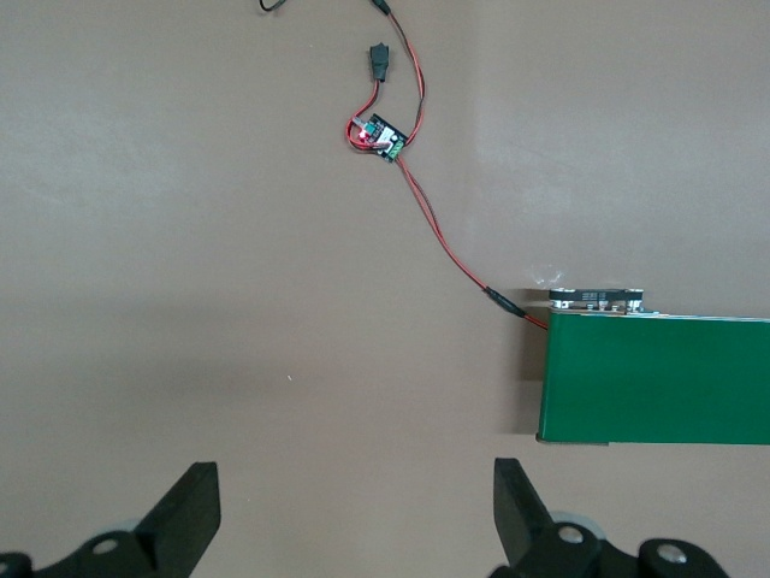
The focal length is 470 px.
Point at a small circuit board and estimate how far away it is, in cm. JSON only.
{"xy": [375, 133], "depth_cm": 53.3}
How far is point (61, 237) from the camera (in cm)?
54.2
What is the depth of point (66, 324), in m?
0.556
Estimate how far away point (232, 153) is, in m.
0.538
